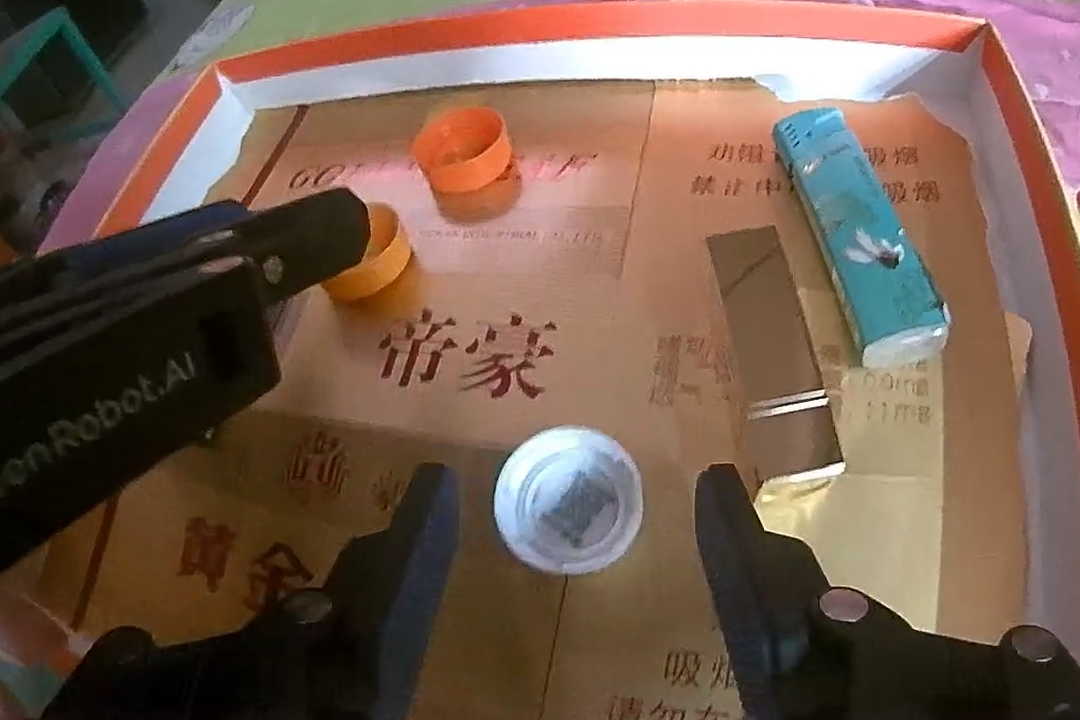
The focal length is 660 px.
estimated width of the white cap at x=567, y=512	3.1 cm
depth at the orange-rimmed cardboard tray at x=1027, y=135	14.2 cm
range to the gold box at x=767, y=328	13.4 cm
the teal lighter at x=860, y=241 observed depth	14.8 cm
